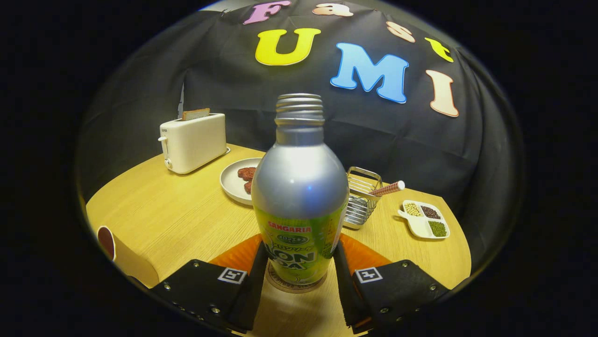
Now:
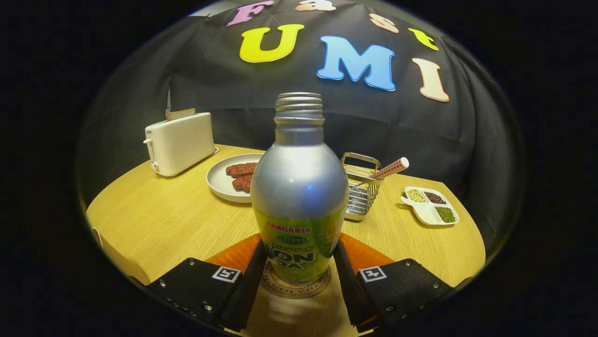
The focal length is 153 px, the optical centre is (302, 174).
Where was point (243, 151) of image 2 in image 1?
[254, 153]
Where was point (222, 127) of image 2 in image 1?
[235, 127]
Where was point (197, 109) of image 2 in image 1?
[211, 109]
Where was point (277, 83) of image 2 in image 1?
[291, 87]
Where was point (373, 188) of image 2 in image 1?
[372, 202]
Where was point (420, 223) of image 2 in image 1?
[412, 236]
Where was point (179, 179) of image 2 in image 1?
[191, 177]
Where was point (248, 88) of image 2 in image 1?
[263, 91]
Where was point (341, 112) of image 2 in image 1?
[351, 122]
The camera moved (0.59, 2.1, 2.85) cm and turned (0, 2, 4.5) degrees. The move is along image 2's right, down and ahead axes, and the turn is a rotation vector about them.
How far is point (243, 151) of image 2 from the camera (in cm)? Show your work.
Same point in image 1: (254, 153)
Lens distortion: small
Corrected for the turn = (254, 153) rotated by (0, -2, -4.5) degrees = (247, 157)
Disparity in y = 157 - 151 = 6 px, too small to triangulate
Depth by eye ≈ 52.8 cm
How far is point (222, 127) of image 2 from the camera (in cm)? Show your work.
Same point in image 1: (235, 127)
Lens distortion: too large to triangulate
Depth by eye ≈ 66.8 cm
